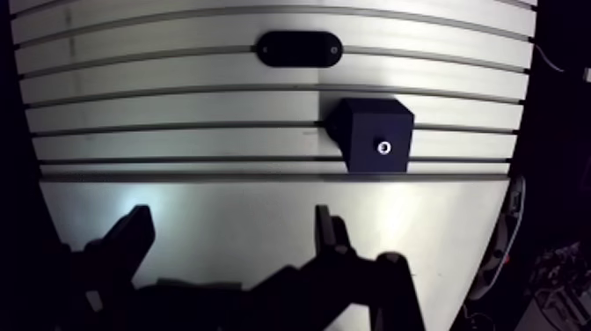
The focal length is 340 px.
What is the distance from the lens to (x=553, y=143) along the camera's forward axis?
141.9cm

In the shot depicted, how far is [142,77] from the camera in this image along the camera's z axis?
0.41 m

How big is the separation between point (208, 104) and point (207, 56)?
6.3cm

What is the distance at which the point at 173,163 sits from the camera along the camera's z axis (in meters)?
0.47

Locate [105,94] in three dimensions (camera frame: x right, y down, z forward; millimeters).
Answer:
(-266, -114, 417)

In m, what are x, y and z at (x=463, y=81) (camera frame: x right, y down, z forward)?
(0.241, -0.131, 0.415)

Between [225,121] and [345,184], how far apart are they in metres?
0.19

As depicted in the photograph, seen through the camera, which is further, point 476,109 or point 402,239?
point 402,239

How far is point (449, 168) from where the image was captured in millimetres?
479

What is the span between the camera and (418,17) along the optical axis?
1.254 feet

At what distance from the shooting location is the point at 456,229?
51.7cm

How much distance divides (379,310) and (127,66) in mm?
434

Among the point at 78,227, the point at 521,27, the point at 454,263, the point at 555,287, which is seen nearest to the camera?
the point at 521,27

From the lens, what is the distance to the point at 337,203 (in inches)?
19.35

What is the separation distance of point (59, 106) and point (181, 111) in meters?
0.21

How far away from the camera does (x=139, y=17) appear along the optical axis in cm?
37.2

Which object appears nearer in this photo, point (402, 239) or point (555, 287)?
point (402, 239)

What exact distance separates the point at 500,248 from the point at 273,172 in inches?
17.16

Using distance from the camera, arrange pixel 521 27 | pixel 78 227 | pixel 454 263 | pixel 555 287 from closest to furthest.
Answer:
pixel 521 27, pixel 78 227, pixel 454 263, pixel 555 287

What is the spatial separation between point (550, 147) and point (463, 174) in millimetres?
1483

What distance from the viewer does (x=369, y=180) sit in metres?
0.48

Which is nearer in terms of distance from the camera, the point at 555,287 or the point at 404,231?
the point at 404,231

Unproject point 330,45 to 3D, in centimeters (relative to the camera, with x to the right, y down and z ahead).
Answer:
(4.6, -15.6, 38.6)
